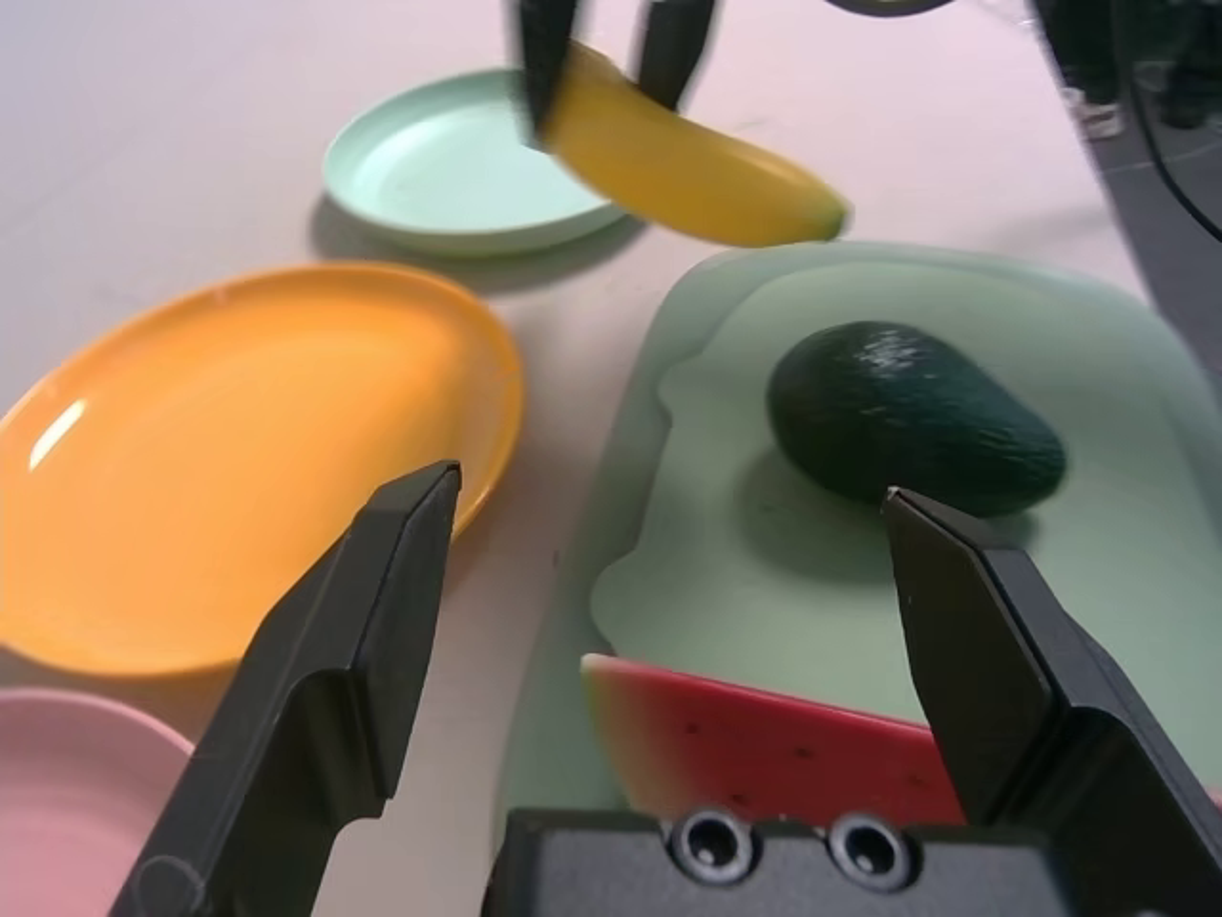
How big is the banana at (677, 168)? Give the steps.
True span: about 8.6 cm
Endpoints: (558, 101), (804, 239)
Span in the image = sqrt((804 - 558)^2 + (239 - 101)^2) = 282 px
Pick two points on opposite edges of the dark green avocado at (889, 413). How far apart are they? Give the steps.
True span: about 7.8 cm
Endpoints: (768, 399), (1055, 433)
Span in the image = sqrt((1055 - 768)^2 + (433 - 399)^2) = 289 px
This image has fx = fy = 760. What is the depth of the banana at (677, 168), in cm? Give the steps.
Depth = focal length * true span / span in the image = 760 * 8.6 / 282 = 23.2 cm
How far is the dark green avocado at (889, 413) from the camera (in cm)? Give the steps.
Depth = focal length * true span / span in the image = 760 * 7.8 / 289 = 20.5 cm
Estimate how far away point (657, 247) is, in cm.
35.3
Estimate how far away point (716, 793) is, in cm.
14.3
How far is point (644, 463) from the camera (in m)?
0.26
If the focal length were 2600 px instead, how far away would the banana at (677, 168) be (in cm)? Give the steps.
Depth = focal length * true span / span in the image = 2600 * 8.6 / 282 = 79.3 cm
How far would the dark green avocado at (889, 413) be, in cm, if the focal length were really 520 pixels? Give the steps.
Depth = focal length * true span / span in the image = 520 * 7.8 / 289 = 14.0 cm
